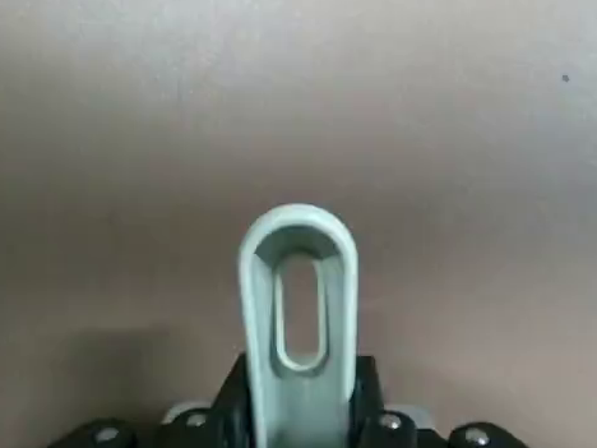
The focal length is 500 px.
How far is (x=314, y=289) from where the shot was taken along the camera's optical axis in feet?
0.739

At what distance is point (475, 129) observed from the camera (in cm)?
22.7

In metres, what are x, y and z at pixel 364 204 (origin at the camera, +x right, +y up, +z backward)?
(0.031, 0.009, -0.228)

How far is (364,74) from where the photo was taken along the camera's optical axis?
0.232 metres

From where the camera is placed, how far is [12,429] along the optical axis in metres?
0.231

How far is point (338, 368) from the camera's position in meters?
0.131

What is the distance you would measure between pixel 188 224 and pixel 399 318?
0.348ft

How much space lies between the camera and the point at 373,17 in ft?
0.765

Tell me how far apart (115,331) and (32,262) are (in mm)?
50

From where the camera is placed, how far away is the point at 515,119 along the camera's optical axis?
0.226 metres

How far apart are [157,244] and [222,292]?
0.123 feet

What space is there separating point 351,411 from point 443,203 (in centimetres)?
12.5

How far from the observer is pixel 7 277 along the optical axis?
0.771 feet

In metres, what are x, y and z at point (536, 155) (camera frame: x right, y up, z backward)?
(0.112, 0.033, -0.225)

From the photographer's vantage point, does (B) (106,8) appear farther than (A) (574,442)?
Yes

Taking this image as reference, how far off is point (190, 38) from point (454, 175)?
140mm

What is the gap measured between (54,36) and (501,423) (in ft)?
0.904

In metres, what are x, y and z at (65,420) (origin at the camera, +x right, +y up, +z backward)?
(-0.104, -0.088, -0.230)

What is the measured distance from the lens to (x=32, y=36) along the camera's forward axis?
24.2 centimetres
